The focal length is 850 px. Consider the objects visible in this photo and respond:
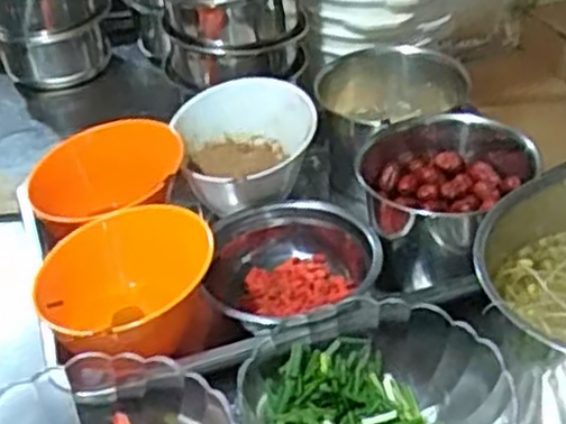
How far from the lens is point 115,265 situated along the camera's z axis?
0.732 meters

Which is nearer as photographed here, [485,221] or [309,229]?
[485,221]

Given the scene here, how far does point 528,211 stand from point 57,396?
0.406 meters

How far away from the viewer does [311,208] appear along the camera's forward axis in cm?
81.9

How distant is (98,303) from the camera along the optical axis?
73.6 centimetres

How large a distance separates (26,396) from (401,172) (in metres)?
0.414

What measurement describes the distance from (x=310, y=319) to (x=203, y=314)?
105 millimetres

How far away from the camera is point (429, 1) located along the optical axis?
977mm

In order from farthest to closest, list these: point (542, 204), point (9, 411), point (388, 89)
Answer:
point (388, 89)
point (542, 204)
point (9, 411)

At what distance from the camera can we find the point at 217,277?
31.73 inches

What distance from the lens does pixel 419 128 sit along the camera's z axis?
836 mm

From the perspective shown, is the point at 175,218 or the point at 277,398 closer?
the point at 277,398

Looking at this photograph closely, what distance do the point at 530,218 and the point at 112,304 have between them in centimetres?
36.8

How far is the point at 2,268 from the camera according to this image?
100.3 centimetres

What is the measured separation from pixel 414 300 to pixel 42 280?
31.1 cm

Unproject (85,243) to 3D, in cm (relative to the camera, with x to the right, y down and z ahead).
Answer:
(-16.7, 2.7, 71.6)

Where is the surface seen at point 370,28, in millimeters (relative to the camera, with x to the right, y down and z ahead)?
(100, -210, 981)

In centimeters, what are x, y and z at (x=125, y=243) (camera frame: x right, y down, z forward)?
(-13.5, 2.8, 72.1)

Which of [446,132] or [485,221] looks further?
[446,132]

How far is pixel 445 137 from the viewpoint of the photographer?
0.826 metres

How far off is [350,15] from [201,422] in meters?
0.514

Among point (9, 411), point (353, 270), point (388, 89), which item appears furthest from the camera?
point (388, 89)

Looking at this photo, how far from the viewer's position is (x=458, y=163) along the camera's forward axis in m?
0.823
